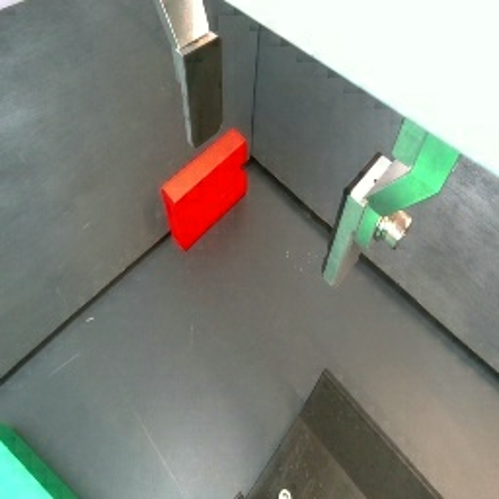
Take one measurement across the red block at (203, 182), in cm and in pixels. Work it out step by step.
Actual span ≈ 7.0 cm
Edges: (187, 165), (228, 209)
Span in the image = sqrt((228 - 187)^2 + (209 - 165)^2) = 60 px
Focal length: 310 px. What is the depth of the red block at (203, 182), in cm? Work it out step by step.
Distance = focal length * actual span / span in the image = 310 * 7.0 / 60 = 36.2 cm
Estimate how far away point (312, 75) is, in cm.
36.4
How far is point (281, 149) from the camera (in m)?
0.385
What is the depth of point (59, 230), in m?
0.298
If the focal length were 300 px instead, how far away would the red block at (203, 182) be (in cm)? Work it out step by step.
Distance = focal length * actual span / span in the image = 300 * 7.0 / 60 = 35.0 cm
